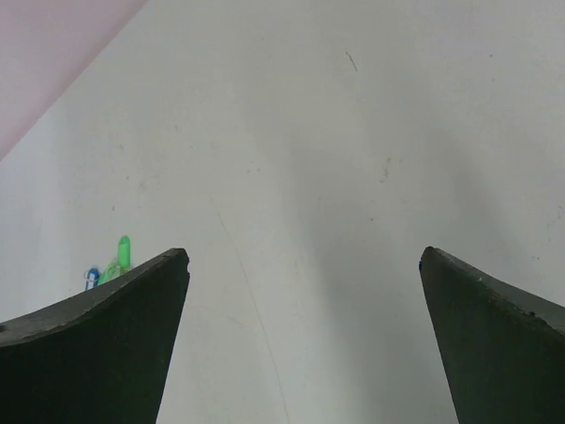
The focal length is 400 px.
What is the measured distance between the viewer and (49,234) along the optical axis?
649mm

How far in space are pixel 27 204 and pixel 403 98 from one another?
65.9 cm

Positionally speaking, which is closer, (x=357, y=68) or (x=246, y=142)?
(x=357, y=68)

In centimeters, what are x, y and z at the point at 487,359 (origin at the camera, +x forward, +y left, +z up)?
(9.5, -5.0, -3.6)

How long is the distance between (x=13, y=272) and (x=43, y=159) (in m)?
0.197

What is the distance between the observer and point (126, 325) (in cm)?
10.2

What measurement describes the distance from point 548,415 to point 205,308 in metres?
0.385

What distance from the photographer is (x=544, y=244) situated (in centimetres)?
25.7

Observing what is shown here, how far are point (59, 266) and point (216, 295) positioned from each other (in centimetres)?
32.7

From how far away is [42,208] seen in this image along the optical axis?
676 mm

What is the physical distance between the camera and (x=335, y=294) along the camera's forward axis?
0.342 meters

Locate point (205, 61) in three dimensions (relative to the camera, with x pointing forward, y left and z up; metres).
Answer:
(0.492, 0.092, 0.182)

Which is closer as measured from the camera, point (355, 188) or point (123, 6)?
point (355, 188)

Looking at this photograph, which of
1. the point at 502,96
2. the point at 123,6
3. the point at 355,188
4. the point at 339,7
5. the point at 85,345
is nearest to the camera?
the point at 85,345

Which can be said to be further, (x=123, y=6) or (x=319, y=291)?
(x=123, y=6)

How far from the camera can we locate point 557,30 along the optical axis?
27.2 cm

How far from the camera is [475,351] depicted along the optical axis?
0.101 metres

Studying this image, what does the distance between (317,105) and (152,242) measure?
260 mm

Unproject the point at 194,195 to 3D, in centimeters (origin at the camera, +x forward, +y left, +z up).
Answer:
(46.6, 10.0, 1.9)

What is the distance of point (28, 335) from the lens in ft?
0.238

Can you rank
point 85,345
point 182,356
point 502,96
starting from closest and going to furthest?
point 85,345
point 502,96
point 182,356

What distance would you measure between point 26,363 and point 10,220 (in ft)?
2.627

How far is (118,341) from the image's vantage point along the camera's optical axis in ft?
0.319
